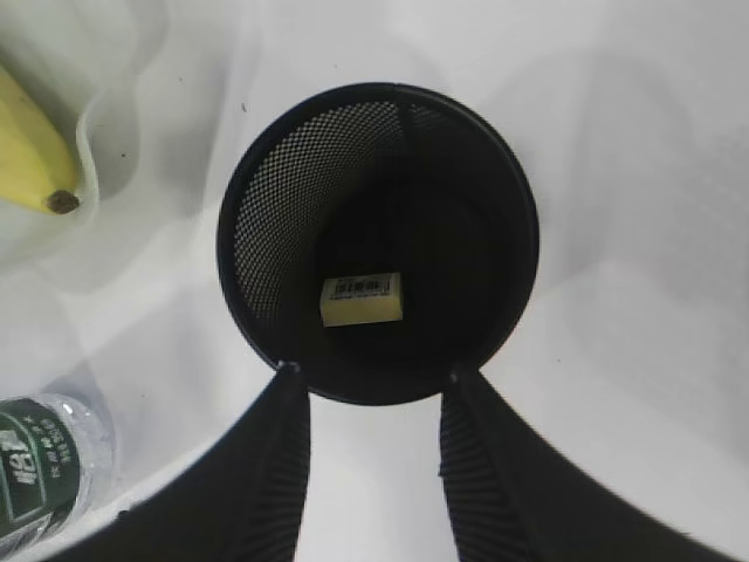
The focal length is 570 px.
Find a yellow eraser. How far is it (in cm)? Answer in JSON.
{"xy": [363, 299], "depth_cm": 22.0}
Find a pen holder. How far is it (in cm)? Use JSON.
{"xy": [253, 193], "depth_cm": 15.9}
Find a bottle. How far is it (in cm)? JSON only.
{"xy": [41, 470], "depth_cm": 21.1}
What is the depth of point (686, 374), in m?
0.227
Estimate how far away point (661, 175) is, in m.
0.234
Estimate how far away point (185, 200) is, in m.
0.267
